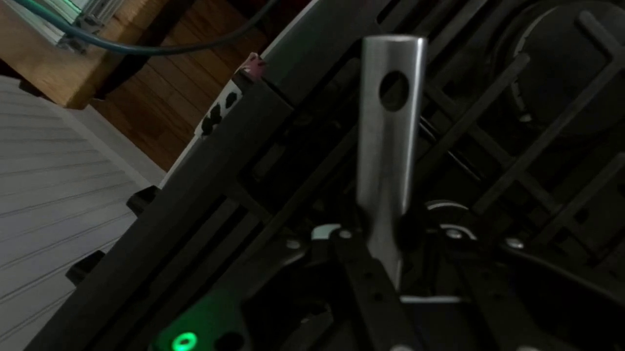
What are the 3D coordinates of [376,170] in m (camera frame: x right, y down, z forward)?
(0.026, -0.003, 0.151)

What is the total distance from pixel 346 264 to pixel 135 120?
1326mm

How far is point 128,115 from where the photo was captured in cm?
124.5

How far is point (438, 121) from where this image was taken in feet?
0.94

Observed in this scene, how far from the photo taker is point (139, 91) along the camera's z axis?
1236 mm

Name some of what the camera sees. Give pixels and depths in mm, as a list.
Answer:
- handle (389, 141): 147 mm

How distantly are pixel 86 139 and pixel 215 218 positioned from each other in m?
1.06

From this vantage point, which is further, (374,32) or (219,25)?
(219,25)

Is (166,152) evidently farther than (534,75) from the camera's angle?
Yes

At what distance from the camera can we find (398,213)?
0.513 ft

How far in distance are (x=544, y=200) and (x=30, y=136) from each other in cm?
113.1

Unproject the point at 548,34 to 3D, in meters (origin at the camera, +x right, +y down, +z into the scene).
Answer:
(0.181, -0.112, 0.279)

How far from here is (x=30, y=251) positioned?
0.65 m

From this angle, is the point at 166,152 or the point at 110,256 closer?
the point at 110,256

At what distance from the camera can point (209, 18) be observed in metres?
1.18

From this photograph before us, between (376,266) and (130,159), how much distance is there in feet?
4.05

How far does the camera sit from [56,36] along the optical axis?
0.31 metres

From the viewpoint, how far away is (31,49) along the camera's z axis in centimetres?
34.4
